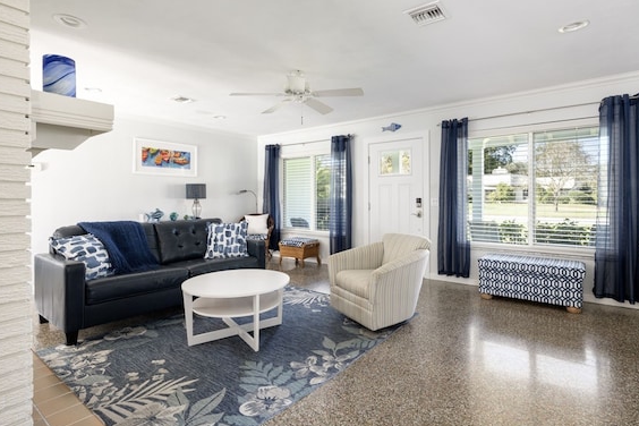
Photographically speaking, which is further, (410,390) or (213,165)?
(213,165)

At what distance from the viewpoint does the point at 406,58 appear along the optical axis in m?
3.36

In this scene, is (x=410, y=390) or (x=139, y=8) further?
(x=139, y=8)

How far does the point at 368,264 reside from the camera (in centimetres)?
385

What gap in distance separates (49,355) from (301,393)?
6.68 ft

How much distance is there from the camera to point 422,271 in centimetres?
332

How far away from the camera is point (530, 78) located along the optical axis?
3.91 m

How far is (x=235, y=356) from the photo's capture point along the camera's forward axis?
2.68 meters

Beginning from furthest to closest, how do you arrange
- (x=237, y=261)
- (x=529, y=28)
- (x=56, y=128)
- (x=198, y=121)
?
(x=198, y=121) > (x=237, y=261) > (x=529, y=28) > (x=56, y=128)

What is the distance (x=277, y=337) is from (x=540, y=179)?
375cm

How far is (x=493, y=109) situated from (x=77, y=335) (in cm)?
524

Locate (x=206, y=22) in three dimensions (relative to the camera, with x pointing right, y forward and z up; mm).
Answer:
(-858, 2742, 1454)

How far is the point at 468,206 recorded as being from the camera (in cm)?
487

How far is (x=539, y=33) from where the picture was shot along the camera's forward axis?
2.86 m

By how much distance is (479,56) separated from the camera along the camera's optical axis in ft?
10.8

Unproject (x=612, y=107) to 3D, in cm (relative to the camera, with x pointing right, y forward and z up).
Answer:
(320, 378, 115)

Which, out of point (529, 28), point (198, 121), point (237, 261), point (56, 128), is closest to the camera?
point (56, 128)

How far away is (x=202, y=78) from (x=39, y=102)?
2991 mm

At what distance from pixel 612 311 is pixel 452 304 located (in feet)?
5.39

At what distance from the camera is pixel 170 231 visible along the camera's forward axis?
14.1ft

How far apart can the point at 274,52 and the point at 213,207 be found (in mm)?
4164

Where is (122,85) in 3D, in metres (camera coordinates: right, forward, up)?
(-2.32, 4.25, 1.50)
